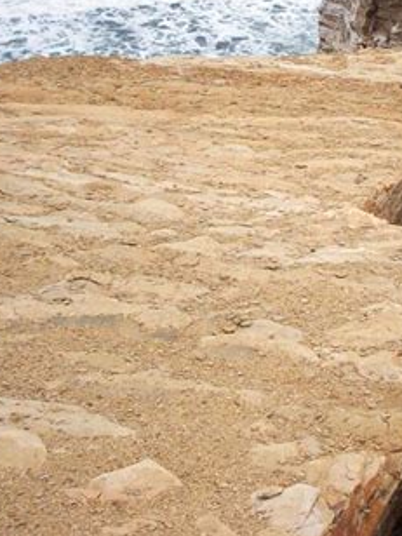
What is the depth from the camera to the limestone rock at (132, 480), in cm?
276.5
